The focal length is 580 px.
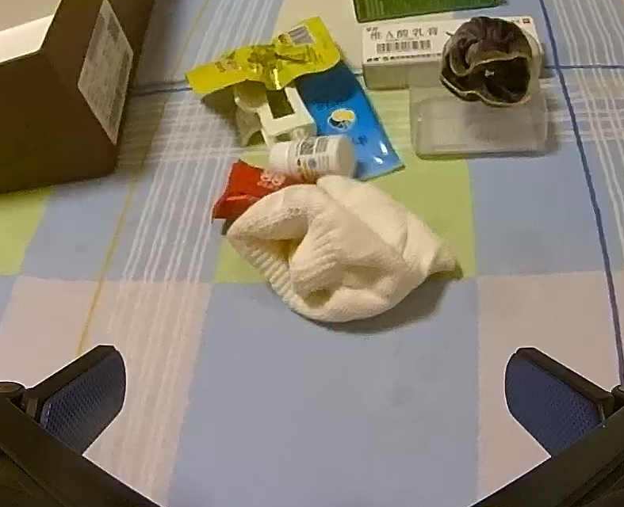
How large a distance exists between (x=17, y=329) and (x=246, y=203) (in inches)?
6.81

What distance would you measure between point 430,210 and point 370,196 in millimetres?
50

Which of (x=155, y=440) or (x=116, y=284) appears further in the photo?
(x=116, y=284)

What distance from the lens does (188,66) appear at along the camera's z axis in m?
0.47

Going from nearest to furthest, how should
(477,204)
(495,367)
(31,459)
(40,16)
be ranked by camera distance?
(31,459) < (495,367) < (477,204) < (40,16)

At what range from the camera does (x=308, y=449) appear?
11.09 inches

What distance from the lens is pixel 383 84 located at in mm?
406

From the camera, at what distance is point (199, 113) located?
43.4 centimetres

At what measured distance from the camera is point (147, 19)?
0.51m

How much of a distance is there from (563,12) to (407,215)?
0.26 m

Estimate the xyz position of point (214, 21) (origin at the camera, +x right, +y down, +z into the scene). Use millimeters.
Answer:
(-87, -204, 493)

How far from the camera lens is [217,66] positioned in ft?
1.25

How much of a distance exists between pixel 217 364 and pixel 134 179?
163 mm

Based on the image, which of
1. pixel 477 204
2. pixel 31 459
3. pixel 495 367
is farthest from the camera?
pixel 477 204

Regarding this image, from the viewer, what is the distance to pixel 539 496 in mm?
64

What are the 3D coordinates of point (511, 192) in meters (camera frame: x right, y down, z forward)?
(0.120, -0.036, 0.344)

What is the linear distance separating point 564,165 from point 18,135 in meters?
0.37

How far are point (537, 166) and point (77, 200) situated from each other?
317mm

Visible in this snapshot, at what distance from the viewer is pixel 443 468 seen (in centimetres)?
26.4

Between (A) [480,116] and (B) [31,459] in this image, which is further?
(A) [480,116]

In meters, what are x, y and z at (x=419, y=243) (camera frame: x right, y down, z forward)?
(0.056, -0.005, 0.304)

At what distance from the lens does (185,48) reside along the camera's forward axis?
0.48 meters

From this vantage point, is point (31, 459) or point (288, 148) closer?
point (31, 459)
